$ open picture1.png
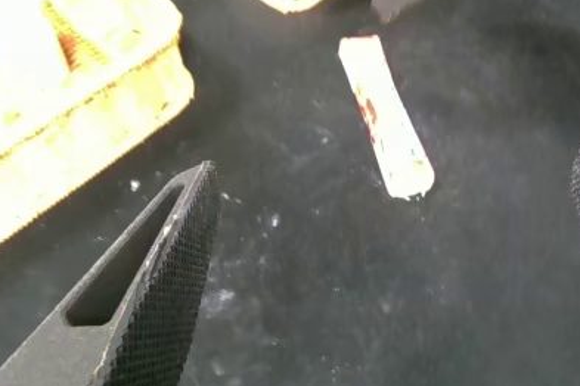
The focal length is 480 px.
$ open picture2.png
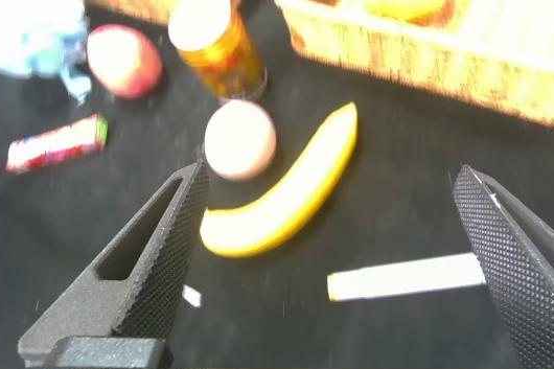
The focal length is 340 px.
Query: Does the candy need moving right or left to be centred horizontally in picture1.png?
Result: left
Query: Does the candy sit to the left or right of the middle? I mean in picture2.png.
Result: left
